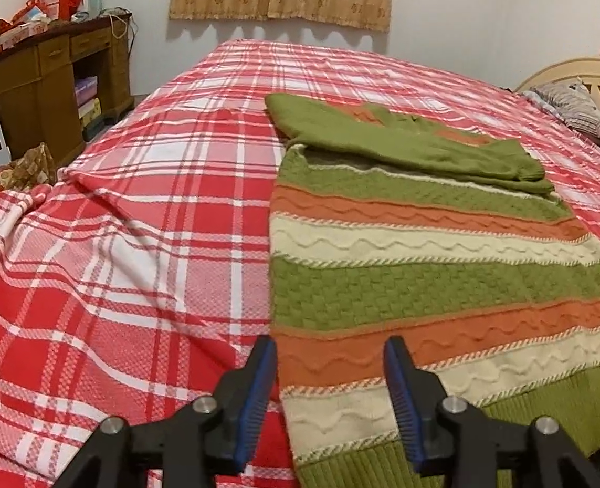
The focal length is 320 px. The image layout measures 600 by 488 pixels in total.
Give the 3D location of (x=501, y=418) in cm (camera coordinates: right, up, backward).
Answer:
(12.6, -10.9, -15.1)

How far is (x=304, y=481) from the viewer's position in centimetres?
12.4

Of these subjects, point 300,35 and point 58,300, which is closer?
point 58,300

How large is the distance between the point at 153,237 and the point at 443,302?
0.683 feet

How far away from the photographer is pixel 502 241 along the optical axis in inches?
10.12

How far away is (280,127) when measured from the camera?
34.3cm

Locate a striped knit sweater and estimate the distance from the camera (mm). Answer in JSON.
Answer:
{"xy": [420, 266], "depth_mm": 224}

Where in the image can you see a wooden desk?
(48,77)

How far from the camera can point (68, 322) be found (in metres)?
0.150

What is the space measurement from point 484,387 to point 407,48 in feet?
8.036

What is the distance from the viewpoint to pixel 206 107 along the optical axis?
412 millimetres

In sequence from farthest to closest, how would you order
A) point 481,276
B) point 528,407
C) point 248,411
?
point 481,276, point 528,407, point 248,411

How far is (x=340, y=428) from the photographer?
0.145 meters

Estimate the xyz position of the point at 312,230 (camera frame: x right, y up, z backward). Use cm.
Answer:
(0.9, 0.9, -23.0)

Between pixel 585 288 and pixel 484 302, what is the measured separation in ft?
0.501

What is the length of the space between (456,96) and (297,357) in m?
0.944

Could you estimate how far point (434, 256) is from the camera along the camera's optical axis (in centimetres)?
23.3

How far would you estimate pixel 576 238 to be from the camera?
28.2 cm

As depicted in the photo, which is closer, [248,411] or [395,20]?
[248,411]
